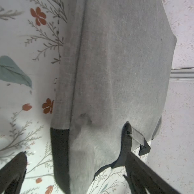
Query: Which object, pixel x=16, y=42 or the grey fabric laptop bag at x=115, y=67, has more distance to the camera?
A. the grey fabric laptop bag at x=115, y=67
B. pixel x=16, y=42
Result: A.
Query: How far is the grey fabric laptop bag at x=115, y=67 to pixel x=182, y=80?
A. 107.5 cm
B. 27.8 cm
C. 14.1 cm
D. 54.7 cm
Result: D.
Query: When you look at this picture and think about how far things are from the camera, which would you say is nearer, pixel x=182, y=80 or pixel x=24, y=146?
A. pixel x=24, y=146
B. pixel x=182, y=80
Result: A.
